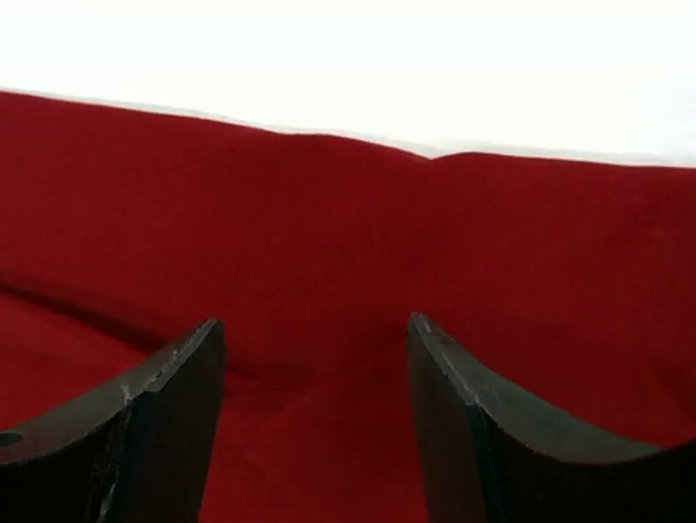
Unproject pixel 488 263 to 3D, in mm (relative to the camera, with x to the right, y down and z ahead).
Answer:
(49, 1, 207)

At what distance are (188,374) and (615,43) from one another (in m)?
0.182

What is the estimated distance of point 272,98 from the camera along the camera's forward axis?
0.228 metres

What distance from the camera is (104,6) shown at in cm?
24.5

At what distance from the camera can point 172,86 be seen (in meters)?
0.237

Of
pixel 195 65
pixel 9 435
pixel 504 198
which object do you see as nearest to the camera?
pixel 9 435

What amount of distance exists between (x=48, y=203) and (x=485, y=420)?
0.733 ft

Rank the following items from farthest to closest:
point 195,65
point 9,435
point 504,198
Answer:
point 195,65 → point 504,198 → point 9,435

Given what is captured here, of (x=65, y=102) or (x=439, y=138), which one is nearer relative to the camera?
(x=439, y=138)

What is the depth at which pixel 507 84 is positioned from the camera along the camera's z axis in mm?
209

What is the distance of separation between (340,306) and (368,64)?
0.092 metres

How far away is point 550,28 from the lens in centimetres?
20.6

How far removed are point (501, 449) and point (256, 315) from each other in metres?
0.163

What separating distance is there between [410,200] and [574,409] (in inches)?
3.63

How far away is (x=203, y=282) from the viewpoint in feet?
0.747

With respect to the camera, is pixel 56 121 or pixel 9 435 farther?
pixel 56 121

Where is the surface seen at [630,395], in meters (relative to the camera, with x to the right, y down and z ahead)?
(0.095, 0.045, 0.198)

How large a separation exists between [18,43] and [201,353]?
21.3 centimetres

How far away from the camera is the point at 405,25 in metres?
0.217

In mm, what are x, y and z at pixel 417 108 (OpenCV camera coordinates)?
(26, -57, 216)

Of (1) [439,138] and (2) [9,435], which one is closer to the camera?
(2) [9,435]

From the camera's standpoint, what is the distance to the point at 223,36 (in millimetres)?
233

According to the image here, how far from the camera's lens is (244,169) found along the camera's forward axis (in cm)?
22.5
